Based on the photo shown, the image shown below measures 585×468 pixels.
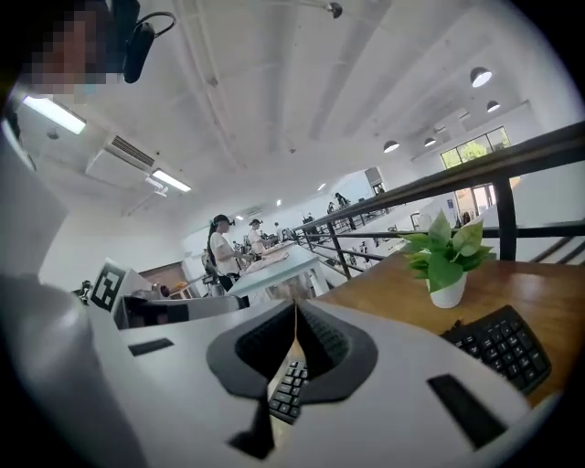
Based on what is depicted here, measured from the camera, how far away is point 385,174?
498.4 centimetres

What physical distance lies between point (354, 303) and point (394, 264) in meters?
0.27

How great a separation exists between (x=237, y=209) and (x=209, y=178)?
138.4cm

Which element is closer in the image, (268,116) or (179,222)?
(268,116)

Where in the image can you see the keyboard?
[504,344]

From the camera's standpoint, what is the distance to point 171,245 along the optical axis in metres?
3.57

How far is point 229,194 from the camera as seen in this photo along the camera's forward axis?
4.24m

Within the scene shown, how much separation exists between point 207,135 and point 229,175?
172.0 cm

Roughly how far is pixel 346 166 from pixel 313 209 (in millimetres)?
2113

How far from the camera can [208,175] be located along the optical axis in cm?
374.8

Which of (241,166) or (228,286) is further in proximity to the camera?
(241,166)

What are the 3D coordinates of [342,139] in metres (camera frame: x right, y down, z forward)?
(1.738, -3.482, 4.433)

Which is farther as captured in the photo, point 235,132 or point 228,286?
point 235,132

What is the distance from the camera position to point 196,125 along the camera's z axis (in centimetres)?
200.2

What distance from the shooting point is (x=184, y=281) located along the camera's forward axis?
362.8 cm

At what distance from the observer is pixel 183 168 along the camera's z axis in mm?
2878

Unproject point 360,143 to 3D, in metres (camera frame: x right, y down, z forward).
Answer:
(2.534, -3.508, 4.551)

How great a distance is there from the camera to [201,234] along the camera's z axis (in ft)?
14.17
